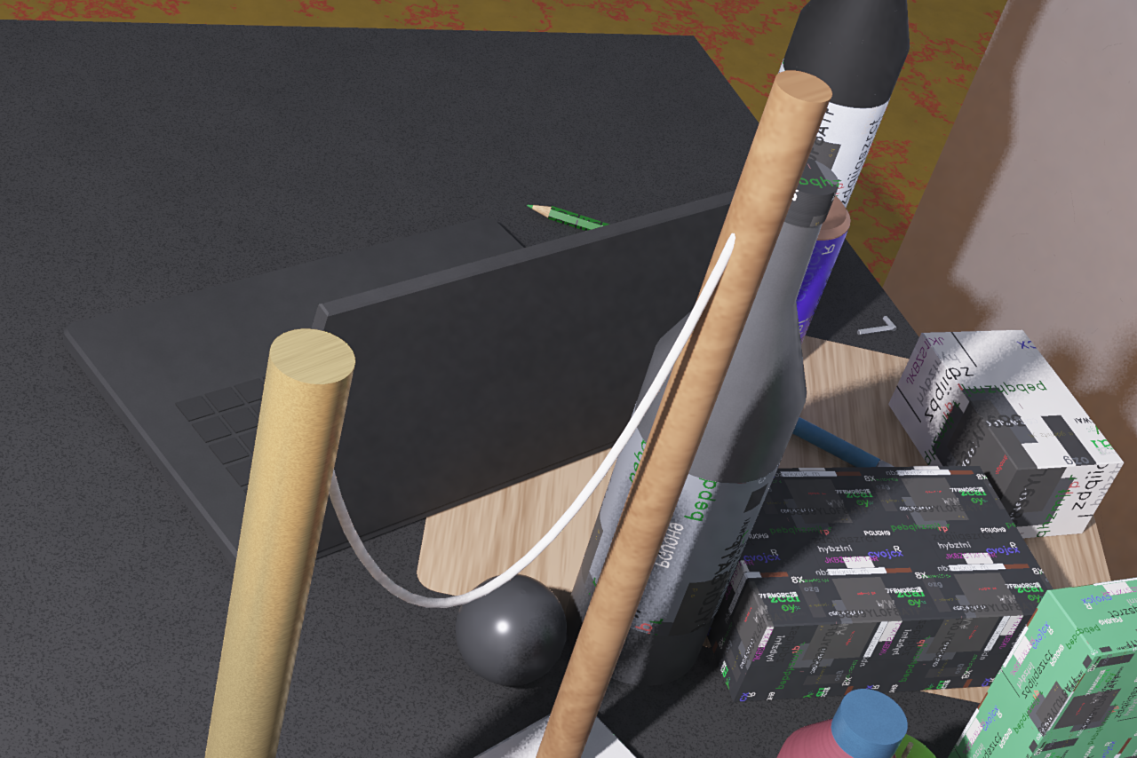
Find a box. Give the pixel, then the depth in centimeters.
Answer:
[1006, 426], 105.4 centimeters

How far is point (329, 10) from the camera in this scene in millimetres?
3033

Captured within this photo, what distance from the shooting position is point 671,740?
0.888m

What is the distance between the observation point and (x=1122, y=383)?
150.1 cm

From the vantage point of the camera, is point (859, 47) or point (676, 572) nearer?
point (676, 572)

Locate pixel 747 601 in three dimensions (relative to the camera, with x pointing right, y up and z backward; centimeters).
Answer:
(9.3, -11.6, -90.1)

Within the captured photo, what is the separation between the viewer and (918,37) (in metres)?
3.502

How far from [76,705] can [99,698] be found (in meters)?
0.011

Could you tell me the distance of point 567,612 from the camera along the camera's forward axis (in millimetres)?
931

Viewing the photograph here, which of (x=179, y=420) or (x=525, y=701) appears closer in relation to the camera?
(x=525, y=701)

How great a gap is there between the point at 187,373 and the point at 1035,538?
52.8 centimetres

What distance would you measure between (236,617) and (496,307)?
0.310 metres

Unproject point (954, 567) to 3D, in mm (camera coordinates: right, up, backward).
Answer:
(211, -103, -947)

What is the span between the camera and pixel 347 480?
88.1cm

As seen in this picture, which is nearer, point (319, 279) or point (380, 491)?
point (380, 491)

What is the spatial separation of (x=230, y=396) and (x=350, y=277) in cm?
14.5

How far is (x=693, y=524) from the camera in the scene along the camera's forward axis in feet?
2.742

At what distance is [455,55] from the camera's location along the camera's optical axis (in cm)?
137.0

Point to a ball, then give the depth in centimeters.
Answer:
(512,632), 85.4 centimeters
